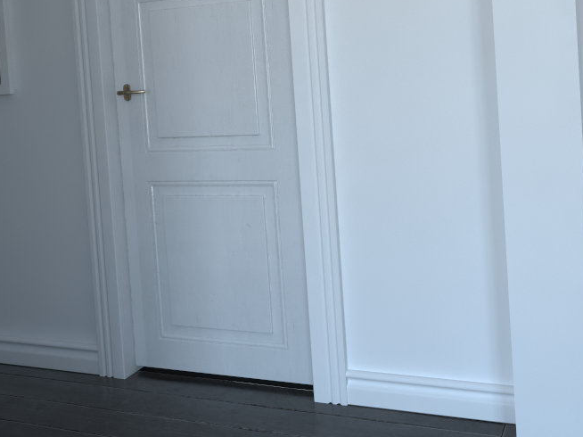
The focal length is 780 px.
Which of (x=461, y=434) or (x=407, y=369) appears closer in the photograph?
(x=461, y=434)

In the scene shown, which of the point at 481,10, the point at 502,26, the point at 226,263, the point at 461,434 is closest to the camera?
the point at 502,26

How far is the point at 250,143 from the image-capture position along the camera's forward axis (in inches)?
114

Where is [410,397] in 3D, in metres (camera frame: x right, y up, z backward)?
(0.40, -0.59, -2.76)

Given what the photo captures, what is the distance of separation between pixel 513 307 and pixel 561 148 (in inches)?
19.2

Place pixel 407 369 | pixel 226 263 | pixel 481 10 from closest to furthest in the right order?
1. pixel 481 10
2. pixel 407 369
3. pixel 226 263

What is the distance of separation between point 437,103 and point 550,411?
97 centimetres

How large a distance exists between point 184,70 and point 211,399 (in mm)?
1213

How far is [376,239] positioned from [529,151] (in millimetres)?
648

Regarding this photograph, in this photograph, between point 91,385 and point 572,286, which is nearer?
point 572,286

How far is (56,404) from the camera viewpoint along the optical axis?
3.00 metres

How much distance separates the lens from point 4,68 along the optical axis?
315 centimetres

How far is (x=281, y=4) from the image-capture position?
2726 millimetres

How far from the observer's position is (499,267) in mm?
2576

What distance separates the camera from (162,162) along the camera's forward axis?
120 inches

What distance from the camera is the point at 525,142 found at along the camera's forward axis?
2.27 metres

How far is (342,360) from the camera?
9.25ft

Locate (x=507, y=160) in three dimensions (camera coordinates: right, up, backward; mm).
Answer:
(627, 171, -2299)

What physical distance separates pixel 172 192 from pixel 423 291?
1031mm

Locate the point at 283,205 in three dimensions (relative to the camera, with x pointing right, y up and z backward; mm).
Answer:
(-31, 49, -2880)

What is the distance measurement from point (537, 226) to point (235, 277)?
46.3 inches

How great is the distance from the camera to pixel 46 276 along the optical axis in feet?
10.8

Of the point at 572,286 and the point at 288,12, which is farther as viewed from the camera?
the point at 288,12
